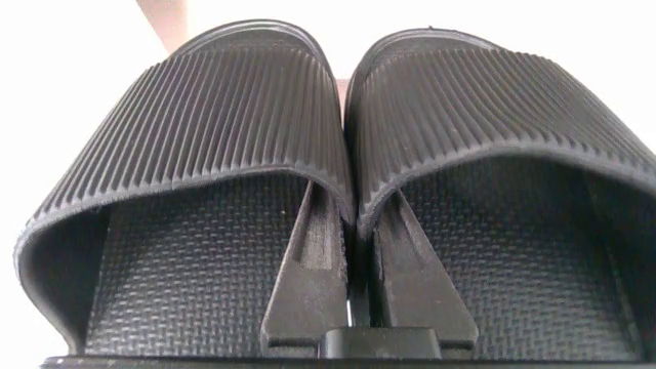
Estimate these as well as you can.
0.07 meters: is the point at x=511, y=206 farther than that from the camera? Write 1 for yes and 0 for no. 1
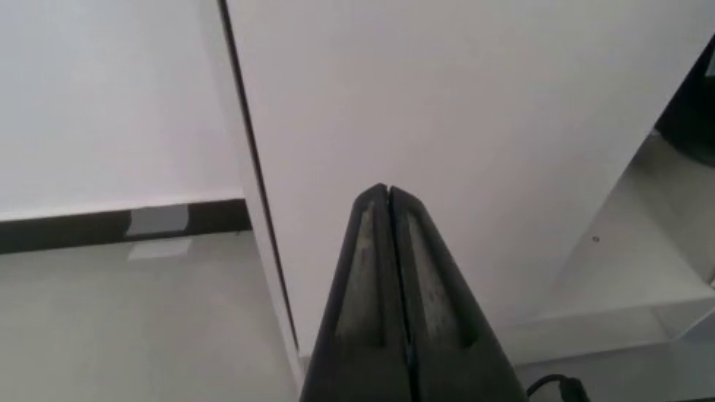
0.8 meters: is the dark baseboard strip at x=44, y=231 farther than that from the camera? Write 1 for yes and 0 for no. 0
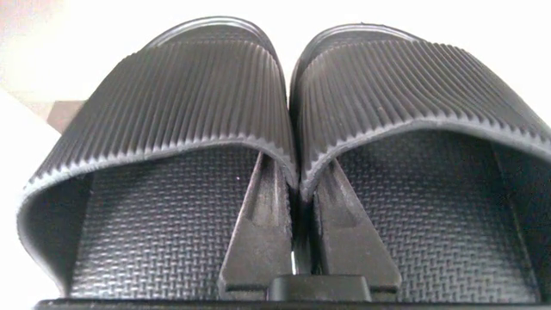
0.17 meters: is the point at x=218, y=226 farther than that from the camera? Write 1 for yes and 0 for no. 0
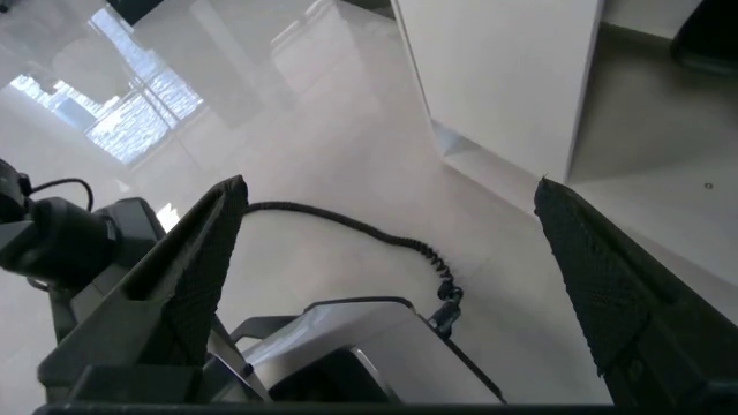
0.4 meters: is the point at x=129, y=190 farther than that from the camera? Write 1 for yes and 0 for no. 1
